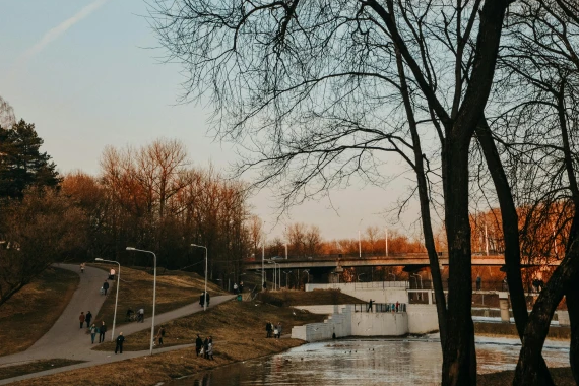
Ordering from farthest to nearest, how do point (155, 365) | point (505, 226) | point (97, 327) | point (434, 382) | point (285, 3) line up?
1. point (97, 327)
2. point (155, 365)
3. point (434, 382)
4. point (505, 226)
5. point (285, 3)

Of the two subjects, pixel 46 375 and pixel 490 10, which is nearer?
pixel 490 10

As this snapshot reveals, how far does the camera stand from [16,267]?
43013 millimetres

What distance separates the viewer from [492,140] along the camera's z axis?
12096 millimetres

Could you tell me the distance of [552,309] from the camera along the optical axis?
9956mm

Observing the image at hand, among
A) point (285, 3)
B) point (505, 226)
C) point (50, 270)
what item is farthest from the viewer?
point (50, 270)

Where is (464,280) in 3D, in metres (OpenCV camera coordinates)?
(3.00, 1.51, 10.10)

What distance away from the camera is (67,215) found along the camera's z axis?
52.5 m

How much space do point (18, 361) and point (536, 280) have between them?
104 ft

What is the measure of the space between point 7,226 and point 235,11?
51165mm

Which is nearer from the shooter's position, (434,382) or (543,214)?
(543,214)

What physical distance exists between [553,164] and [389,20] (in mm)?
4573

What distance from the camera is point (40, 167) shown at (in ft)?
231

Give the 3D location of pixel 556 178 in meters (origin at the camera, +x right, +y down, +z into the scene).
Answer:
(5.57, -0.31, 12.16)

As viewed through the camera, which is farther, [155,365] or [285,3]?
[155,365]

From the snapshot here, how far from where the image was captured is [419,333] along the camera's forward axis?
7260 centimetres

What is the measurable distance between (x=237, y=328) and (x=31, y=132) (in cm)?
3352

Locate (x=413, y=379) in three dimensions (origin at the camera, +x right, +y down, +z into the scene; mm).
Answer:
(6413, 9582, 30595)

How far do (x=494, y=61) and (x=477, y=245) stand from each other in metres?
18.7

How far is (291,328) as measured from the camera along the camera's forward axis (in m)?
65.7

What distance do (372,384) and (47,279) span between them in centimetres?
4679

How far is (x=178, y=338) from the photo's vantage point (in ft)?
165

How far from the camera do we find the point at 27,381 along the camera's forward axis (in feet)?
97.2
